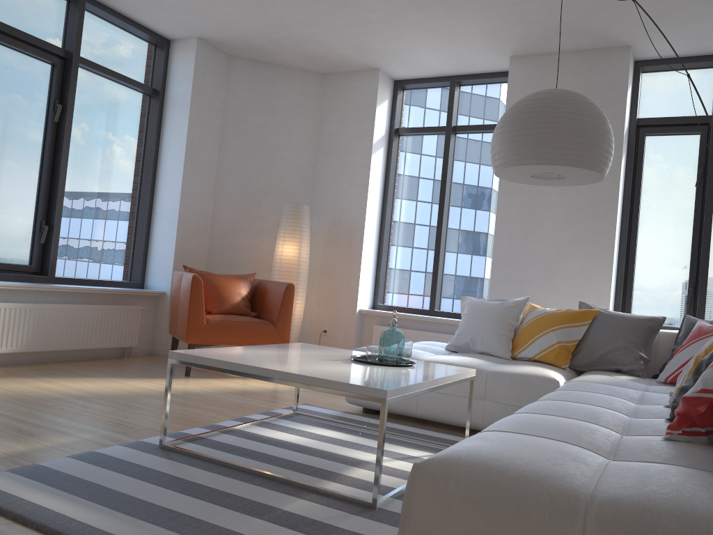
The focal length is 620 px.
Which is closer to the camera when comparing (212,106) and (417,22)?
(417,22)

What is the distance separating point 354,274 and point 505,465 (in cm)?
470

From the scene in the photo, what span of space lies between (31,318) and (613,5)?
15.8 feet

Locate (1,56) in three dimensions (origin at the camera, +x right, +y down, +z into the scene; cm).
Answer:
(-267, -158, 465)

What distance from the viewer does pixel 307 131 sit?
252 inches

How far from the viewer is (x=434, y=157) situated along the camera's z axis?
20.7 feet

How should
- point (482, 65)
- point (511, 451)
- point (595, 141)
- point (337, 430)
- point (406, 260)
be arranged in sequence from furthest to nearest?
point (406, 260) → point (482, 65) → point (337, 430) → point (595, 141) → point (511, 451)

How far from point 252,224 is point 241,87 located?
4.53 ft

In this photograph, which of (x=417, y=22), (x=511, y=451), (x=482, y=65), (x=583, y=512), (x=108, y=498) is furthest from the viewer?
(x=482, y=65)

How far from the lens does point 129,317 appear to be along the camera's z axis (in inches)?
211

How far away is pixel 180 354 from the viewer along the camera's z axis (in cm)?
274

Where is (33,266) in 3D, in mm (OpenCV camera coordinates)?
(-2584, -8, 4943)

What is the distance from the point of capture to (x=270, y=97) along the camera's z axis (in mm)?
6293

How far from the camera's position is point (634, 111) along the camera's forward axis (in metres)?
5.33

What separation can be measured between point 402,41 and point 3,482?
4570mm

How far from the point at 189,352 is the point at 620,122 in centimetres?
401

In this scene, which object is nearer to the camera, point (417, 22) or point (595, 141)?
point (595, 141)

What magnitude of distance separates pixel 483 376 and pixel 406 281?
2822mm

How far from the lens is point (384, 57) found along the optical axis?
585 centimetres

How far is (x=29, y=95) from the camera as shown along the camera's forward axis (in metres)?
4.86

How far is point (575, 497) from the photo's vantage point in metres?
1.34

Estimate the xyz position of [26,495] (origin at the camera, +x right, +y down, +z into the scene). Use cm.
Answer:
(-110, 76, 206)

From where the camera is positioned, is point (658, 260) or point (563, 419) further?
point (658, 260)
